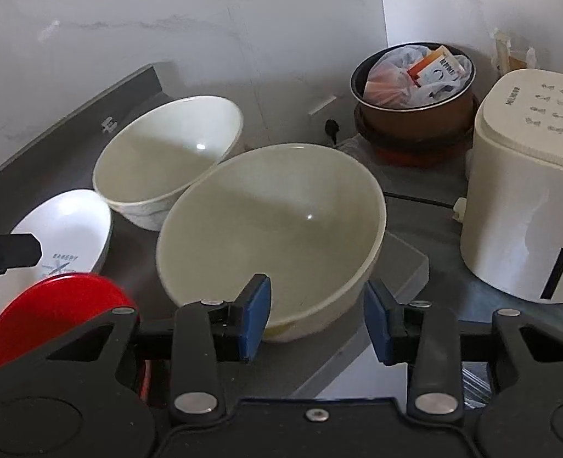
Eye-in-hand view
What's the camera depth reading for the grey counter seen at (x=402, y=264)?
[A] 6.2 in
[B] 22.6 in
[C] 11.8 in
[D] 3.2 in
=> C
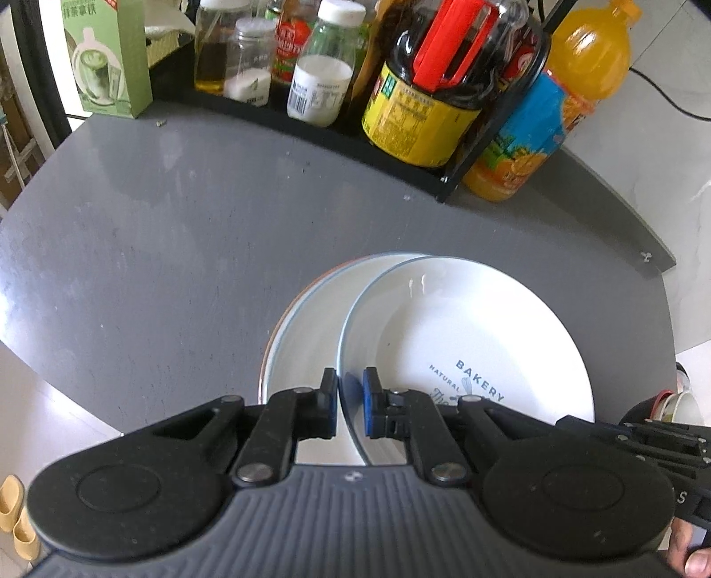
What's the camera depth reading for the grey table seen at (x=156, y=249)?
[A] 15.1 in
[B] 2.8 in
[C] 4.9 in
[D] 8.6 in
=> D
